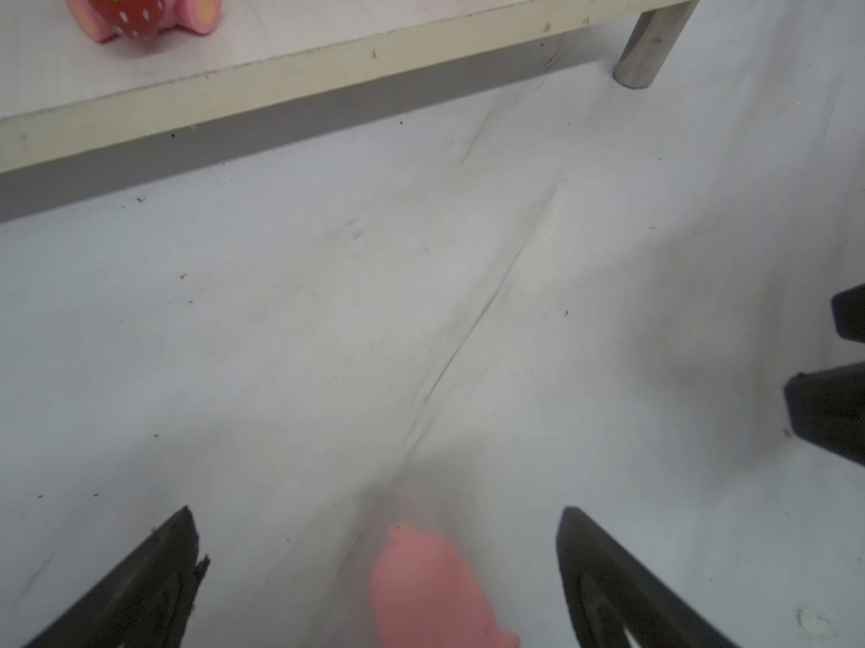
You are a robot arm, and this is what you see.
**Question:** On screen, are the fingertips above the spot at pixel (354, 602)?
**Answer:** yes

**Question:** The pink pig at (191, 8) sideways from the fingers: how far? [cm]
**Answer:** left by 6.4

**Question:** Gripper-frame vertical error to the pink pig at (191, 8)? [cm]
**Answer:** up by 11.6

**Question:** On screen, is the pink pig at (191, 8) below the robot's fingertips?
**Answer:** no

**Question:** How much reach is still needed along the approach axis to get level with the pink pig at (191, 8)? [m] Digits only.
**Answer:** 0.099

